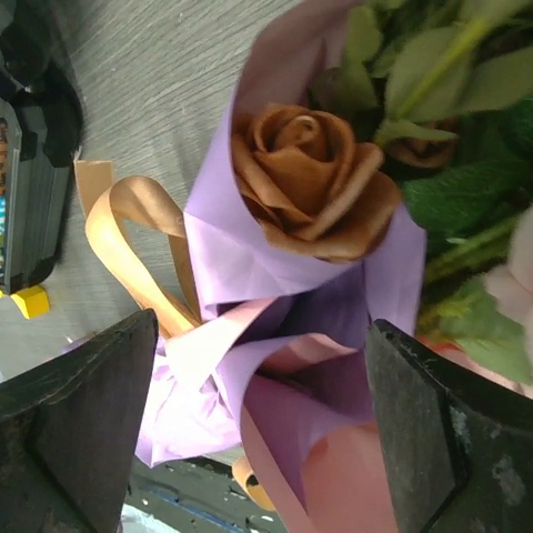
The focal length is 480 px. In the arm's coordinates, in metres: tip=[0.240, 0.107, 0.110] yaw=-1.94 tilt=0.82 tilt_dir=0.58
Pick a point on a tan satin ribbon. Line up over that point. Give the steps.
Tan satin ribbon: at (136, 200)
Going straight down, the gripper lands at: (311, 290)
Offset right in the image ≈ -0.115 m
Offset up in the image ≈ 0.008 m
Image right, in the arm's axes = (cos(yaw), sin(yaw)) = (cos(-1.94), sin(-1.94)) = (-0.361, -0.933)
Image up, in the arm's axes = (-sin(yaw), cos(yaw)) = (0.933, -0.361)
Move = offset right × image right + offset up × image up = -0.115 × (-0.361, -0.933) + 0.008 × (0.933, -0.361) = (0.049, 0.104) m
Target = tip + move = (0.240, 0.107) + (0.049, 0.104) = (0.289, 0.211) m
Length of the move = √(0.049² + 0.104²) = 0.115 m
Lined up already (within 0.02 m)? 0.115 ≥ 0.02, so no
